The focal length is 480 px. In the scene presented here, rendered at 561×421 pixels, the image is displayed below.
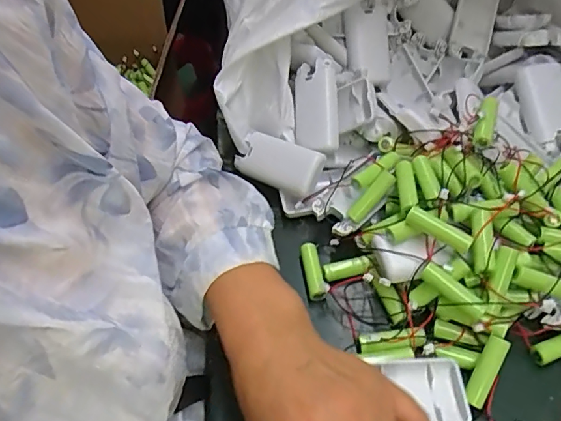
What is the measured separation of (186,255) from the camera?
0.351m

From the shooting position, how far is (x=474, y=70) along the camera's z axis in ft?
1.647

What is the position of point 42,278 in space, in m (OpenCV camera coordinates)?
(-0.110, 0.032, 0.224)

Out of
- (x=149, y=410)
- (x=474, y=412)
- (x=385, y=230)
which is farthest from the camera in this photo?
(x=385, y=230)

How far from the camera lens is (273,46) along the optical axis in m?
0.462

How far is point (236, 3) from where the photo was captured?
523 millimetres

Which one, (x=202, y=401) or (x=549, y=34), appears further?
(x=549, y=34)

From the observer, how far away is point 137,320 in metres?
0.252

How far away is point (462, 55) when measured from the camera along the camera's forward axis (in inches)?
20.12

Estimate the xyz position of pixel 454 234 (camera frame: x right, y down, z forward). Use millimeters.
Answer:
(126, 18, 351)

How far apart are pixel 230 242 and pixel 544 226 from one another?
0.245 m

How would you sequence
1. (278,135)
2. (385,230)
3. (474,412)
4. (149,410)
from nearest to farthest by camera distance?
(149,410) < (474,412) < (385,230) < (278,135)

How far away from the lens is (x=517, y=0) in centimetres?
57.3

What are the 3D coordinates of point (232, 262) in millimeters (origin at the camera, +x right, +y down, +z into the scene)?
(-33, 36, 334)

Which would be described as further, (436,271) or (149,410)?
(436,271)

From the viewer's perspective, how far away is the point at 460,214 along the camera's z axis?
37.0 centimetres

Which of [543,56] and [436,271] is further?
[543,56]

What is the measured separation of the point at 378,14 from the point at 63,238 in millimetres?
401

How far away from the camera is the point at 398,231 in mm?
373

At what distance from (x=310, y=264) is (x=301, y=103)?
0.159 meters

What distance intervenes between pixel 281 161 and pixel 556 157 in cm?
25.2

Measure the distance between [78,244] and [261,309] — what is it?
0.124 meters

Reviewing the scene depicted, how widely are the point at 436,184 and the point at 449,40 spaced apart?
0.692ft
